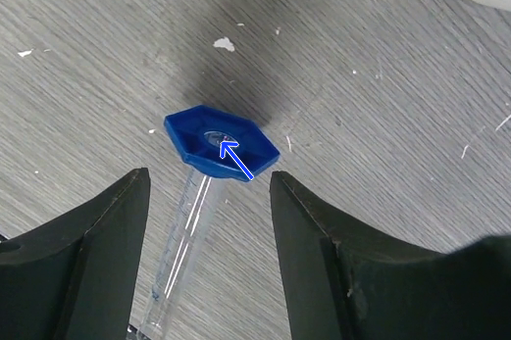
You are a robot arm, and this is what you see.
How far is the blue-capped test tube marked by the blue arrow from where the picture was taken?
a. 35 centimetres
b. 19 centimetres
b
